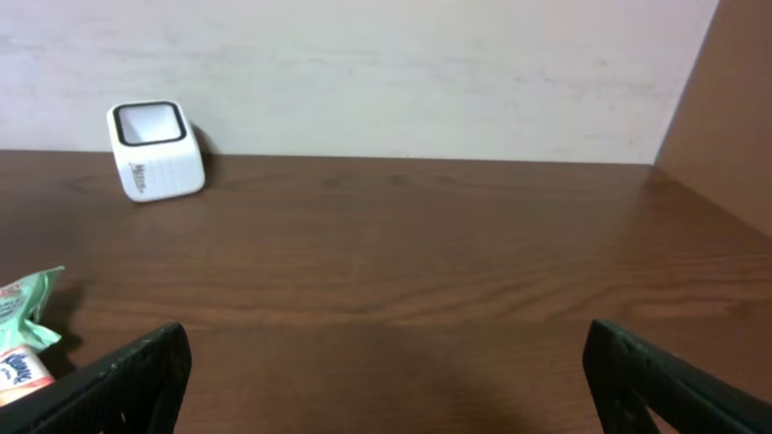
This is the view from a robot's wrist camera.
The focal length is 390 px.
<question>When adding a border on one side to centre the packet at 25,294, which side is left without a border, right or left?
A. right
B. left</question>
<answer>A</answer>
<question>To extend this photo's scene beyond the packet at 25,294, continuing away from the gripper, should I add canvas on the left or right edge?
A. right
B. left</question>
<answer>B</answer>
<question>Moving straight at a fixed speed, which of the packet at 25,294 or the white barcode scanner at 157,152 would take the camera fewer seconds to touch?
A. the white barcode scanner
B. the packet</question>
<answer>B</answer>
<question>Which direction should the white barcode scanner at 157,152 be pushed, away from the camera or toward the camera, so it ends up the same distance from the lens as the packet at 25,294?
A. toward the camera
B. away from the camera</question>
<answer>A</answer>
